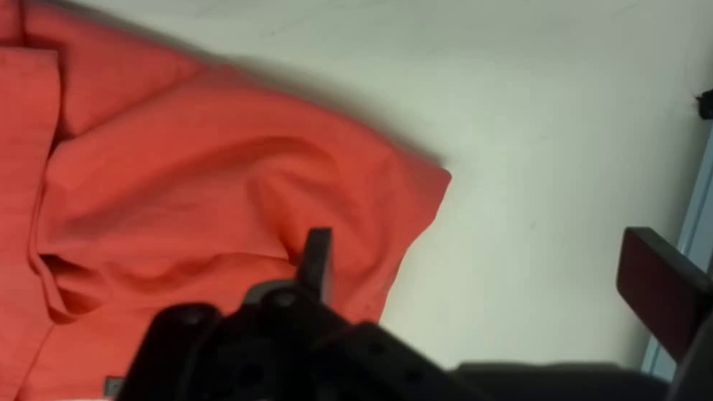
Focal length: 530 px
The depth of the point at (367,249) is 30.5 cm.
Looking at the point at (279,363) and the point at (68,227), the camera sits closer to the point at (279,363).
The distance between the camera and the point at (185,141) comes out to 29.8 cm.
